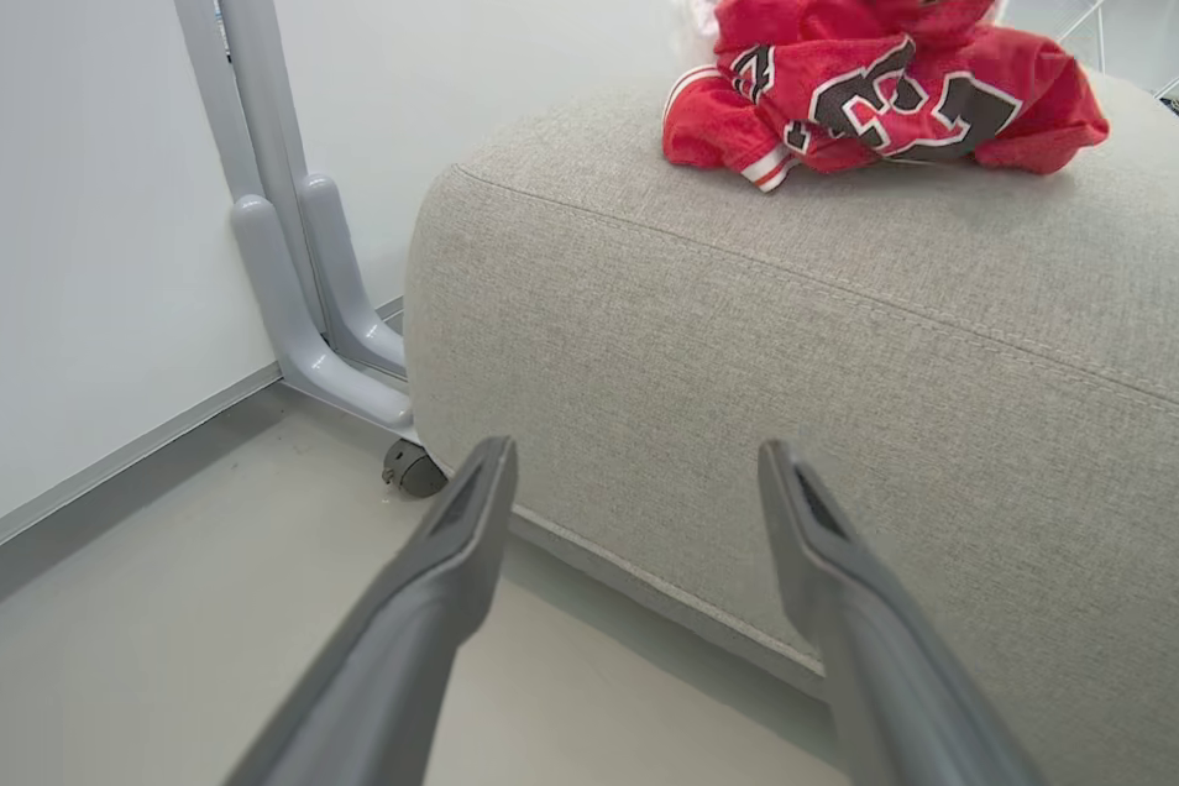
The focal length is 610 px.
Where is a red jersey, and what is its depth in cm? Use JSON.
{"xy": [879, 104], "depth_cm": 25.8}
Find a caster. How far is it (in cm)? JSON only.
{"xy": [412, 470], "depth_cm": 53.0}
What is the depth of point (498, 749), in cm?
39.7
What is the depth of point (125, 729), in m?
0.378
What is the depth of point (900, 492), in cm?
26.0
